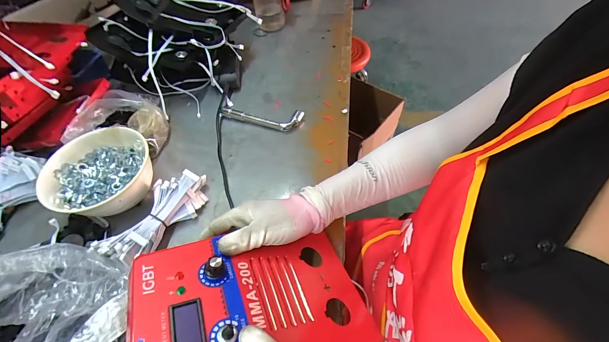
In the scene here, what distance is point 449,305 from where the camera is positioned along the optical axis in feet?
0.694

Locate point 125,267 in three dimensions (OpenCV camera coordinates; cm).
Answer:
(-23.4, 12.6, 36.0)

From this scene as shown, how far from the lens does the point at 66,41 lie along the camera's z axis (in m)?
0.544

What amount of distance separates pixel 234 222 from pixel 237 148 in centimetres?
22.4

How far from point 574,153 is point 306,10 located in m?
0.814

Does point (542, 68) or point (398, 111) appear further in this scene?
point (398, 111)

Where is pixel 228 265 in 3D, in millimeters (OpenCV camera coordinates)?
(-77, 96, 280)

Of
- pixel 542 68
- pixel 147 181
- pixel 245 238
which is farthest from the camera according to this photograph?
pixel 147 181

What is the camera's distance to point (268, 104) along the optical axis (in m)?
0.569

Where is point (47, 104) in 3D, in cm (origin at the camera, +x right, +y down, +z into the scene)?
(-44.8, -11.7, 48.1)

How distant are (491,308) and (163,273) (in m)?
0.268

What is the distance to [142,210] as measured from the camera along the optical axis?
472mm

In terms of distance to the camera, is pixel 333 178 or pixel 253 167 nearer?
pixel 333 178

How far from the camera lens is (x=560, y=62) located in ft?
0.672

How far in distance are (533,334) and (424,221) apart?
0.439ft

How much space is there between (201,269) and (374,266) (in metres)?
0.328

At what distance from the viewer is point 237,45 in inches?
24.41

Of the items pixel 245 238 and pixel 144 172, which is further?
pixel 144 172

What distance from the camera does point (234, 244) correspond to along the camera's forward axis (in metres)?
0.287

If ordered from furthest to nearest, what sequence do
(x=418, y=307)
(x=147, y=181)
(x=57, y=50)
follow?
1. (x=57, y=50)
2. (x=147, y=181)
3. (x=418, y=307)

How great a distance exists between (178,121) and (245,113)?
0.486 feet

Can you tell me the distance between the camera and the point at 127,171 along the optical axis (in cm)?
44.0

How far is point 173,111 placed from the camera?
59.5 centimetres
